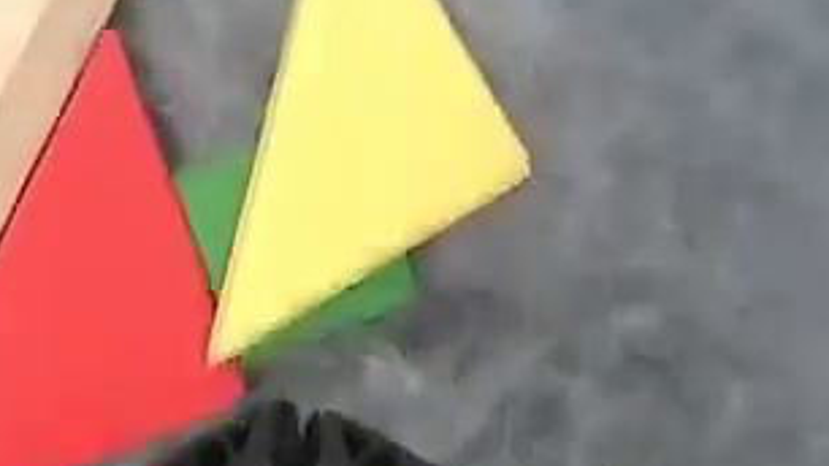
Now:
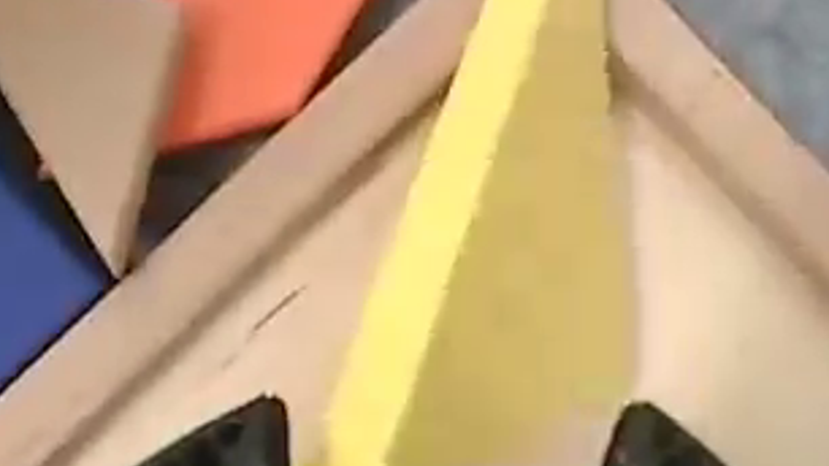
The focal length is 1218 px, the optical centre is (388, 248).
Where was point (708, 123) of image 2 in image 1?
out of view
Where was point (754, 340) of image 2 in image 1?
out of view
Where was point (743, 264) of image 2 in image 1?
out of view
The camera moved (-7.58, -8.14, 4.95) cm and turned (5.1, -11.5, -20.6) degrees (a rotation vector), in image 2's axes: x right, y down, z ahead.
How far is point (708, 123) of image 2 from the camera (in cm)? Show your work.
Same point in image 1: out of view, so can't triangulate
Depth ≈ 17.3 cm
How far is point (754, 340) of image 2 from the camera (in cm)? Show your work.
Same point in image 1: out of view, so can't triangulate
Depth ≈ 17.4 cm
